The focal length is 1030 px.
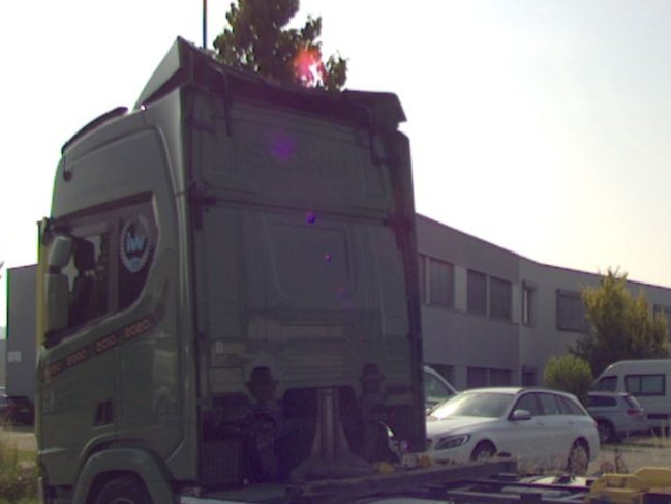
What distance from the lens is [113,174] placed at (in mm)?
7659

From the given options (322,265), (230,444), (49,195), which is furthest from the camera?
(49,195)

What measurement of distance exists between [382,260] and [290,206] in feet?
3.43

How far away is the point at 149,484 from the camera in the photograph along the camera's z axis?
696cm

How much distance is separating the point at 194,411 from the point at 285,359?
0.92 metres

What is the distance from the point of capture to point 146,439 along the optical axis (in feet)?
23.3

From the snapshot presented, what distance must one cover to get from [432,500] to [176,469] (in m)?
1.77

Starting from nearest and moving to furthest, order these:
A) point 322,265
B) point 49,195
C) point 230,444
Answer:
point 230,444 → point 322,265 → point 49,195

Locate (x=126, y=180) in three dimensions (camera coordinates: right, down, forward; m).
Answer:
(-1.48, -0.48, 7.45)

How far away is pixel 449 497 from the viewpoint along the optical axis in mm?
6334

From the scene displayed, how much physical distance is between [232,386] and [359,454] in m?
1.45

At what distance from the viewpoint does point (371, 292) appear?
820 centimetres

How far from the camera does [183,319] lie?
6879 millimetres

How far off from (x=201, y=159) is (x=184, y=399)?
1.62m

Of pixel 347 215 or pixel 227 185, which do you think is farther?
pixel 347 215

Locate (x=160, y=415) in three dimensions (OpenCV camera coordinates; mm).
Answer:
(-1195, 1082, 6998)

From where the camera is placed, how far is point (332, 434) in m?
7.60

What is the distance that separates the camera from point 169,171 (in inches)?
280

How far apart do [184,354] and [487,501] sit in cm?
222

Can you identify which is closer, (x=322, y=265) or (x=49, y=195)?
(x=322, y=265)

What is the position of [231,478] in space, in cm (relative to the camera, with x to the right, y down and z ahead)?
(-72, 150, 694)

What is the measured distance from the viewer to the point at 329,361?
7.83 metres

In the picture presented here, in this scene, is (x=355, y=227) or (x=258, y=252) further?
(x=355, y=227)
